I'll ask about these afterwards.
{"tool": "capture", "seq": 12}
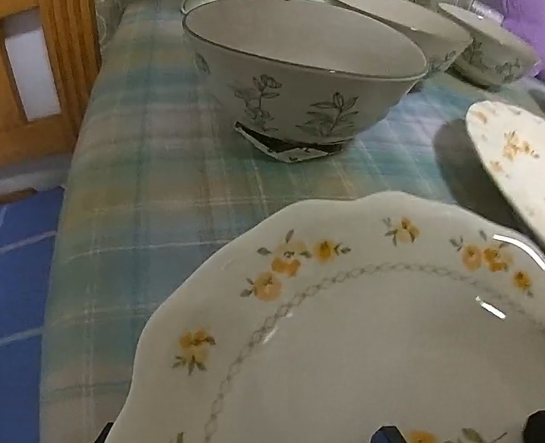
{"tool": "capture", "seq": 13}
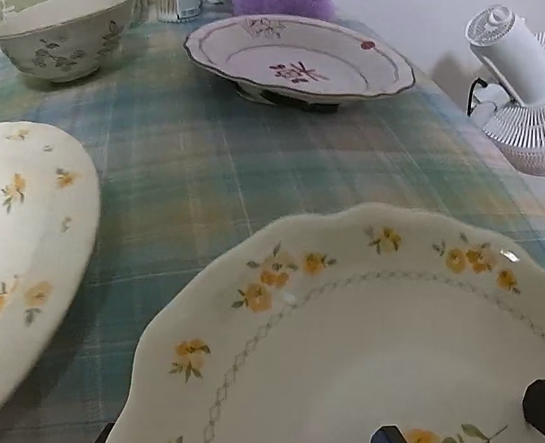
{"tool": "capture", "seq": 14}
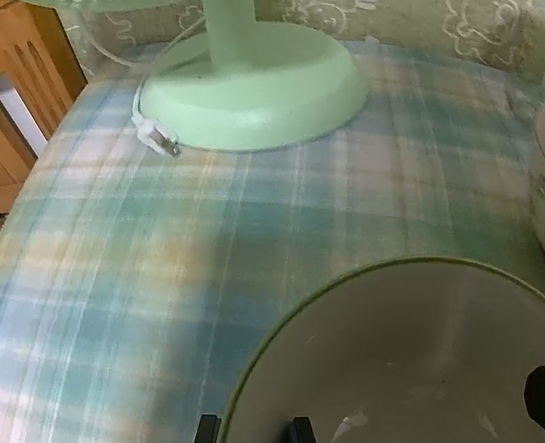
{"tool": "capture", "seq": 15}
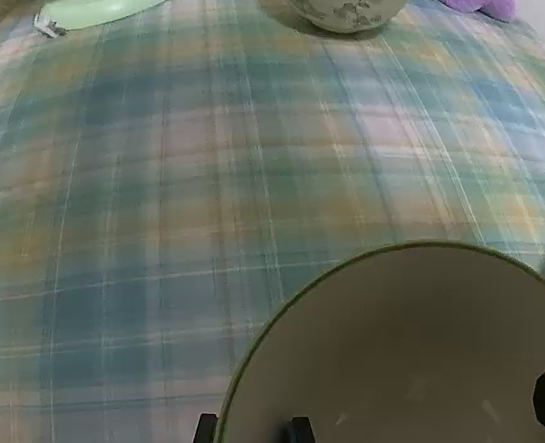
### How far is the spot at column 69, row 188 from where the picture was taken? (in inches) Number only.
8.8

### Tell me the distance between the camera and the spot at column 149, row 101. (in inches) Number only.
10.5

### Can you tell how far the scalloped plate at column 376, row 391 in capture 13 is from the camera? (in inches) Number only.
5.2

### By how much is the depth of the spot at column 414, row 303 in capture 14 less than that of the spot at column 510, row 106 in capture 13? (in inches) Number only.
16.5

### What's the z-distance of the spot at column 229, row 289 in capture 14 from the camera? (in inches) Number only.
7.5

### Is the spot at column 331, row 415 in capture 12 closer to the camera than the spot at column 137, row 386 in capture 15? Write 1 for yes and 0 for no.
1

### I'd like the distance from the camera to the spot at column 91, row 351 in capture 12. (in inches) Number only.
5.1

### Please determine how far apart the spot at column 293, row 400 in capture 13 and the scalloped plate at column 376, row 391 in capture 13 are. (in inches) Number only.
1.3

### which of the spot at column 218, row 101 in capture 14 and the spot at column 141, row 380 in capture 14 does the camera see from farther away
spot at column 218, row 101 in capture 14

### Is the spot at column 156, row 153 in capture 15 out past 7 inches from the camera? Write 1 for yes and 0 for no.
1

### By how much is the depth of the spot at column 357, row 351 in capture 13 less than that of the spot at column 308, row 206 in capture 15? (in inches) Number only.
3.1

